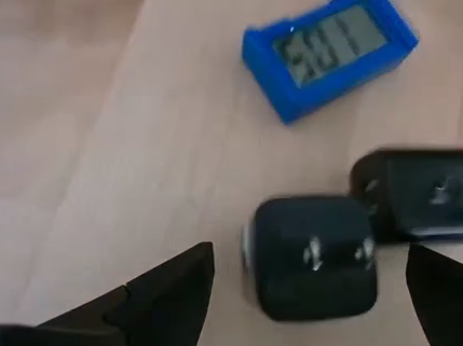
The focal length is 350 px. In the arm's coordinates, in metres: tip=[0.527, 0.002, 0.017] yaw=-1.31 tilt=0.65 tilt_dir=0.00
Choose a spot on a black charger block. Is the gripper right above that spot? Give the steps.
Black charger block: at (425, 189)
Spot straight below the gripper: (308, 258)
Offset right in the picture: about 0.034 m
Offset up in the picture: about 0.020 m
Picture right, in the arm's axes = (cos(yaw), sin(yaw)) = (cos(-1.31), sin(-1.31)) = (0.258, -0.966)
Picture up, in the arm's axes = (-sin(yaw), cos(yaw)) = (0.966, 0.258)
Move = offset right * picture right + offset up * picture up = 0.034 * (0.258, -0.966) + 0.020 * (0.966, 0.258) = (0.028, -0.028) m
Target = tip + move = (0.527, 0.002) + (0.028, -0.028) = (0.555, -0.026) m
Distance to move = sqrt(0.028^2 + (-0.028)^2) = 0.040 m
Lined up (within 0.02 m)? 0.040 >= 0.02, so no
